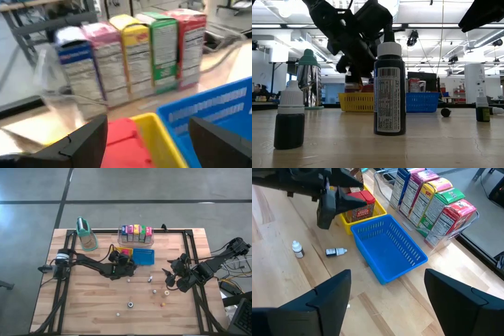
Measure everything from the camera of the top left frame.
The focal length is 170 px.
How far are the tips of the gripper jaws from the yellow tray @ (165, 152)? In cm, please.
6.7 cm
